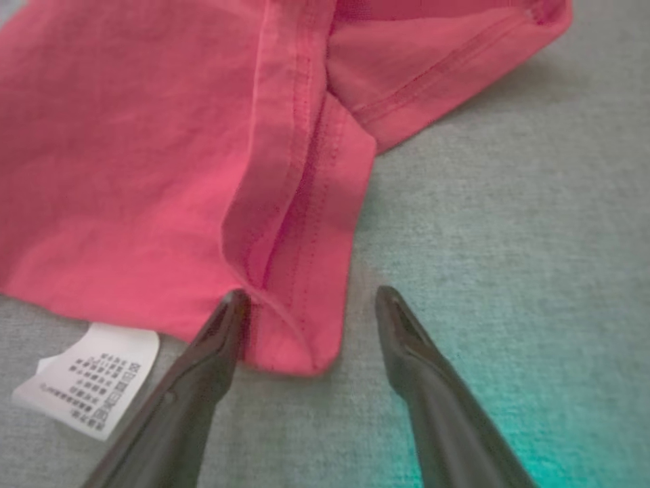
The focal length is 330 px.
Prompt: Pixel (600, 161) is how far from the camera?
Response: about 0.120 m

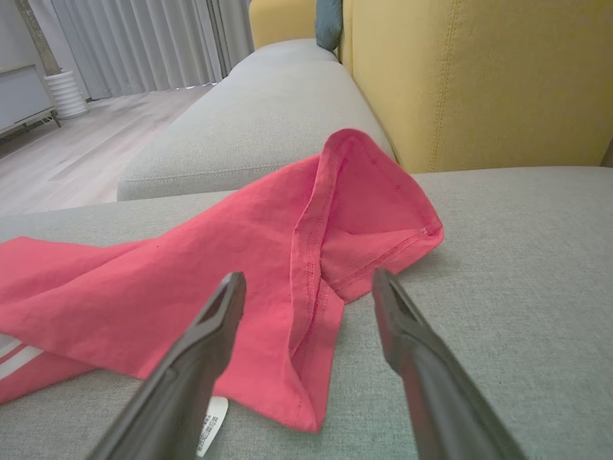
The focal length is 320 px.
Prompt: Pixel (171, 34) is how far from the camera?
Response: about 3.316 m

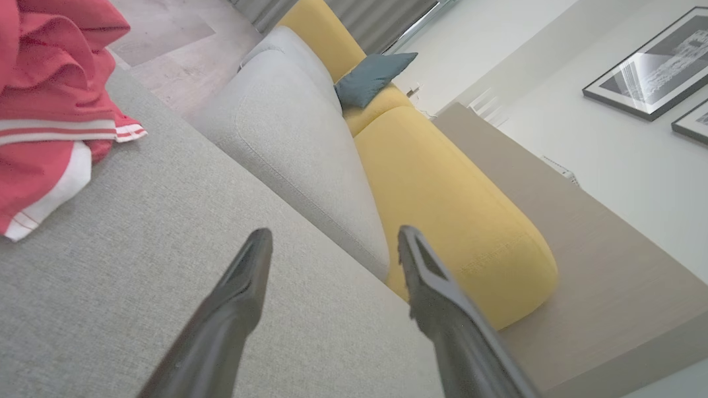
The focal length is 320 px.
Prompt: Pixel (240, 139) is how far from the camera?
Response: about 0.606 m

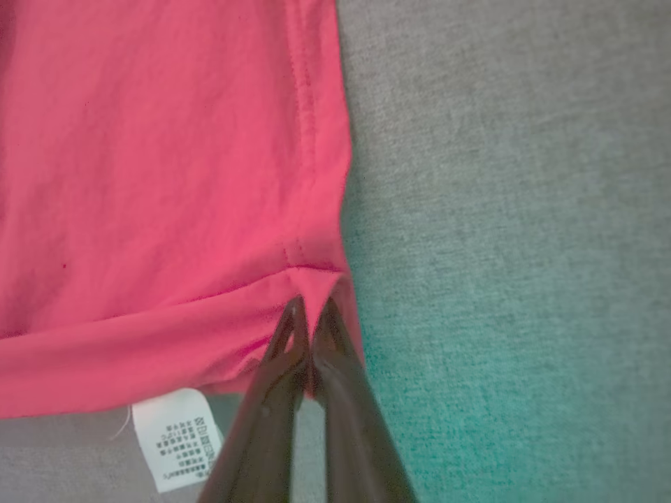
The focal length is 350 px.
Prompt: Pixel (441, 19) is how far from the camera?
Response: about 0.113 m

